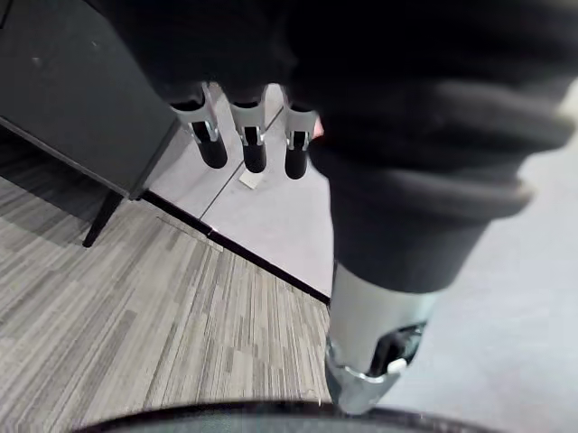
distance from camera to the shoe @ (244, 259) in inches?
I can't find the shoe in this picture.
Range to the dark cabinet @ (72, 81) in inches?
Approximately 20.5 inches.
